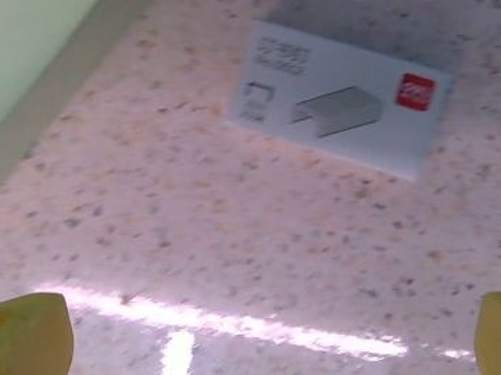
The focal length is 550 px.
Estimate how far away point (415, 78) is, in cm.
13.9
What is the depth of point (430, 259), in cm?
15.8
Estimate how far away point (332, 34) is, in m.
0.157
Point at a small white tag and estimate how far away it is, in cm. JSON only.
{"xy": [339, 97], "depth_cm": 14.3}
